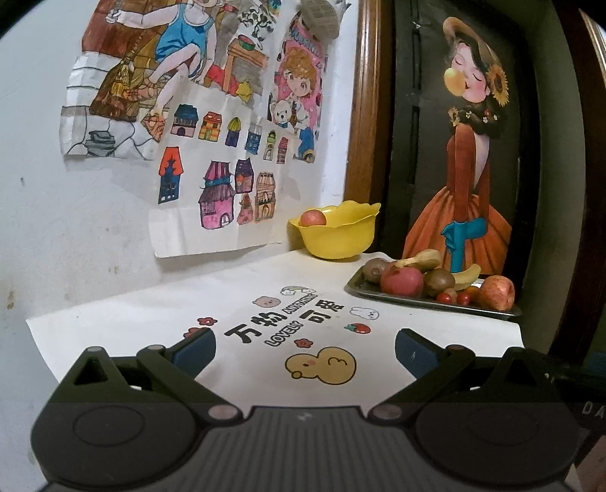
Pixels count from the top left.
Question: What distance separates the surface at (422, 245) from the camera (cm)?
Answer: Approx. 104.6cm.

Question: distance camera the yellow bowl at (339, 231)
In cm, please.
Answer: Approx. 58.9cm.

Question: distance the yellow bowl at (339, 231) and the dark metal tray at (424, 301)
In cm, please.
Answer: Approx. 25.6cm.

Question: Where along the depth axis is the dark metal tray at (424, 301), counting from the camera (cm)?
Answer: Approx. 39.4cm.

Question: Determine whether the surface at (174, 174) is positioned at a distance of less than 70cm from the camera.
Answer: Yep.

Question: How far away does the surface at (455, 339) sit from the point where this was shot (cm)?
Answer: Approx. 31.5cm.

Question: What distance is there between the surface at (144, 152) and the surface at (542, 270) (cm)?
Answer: Approx. 174.7cm.

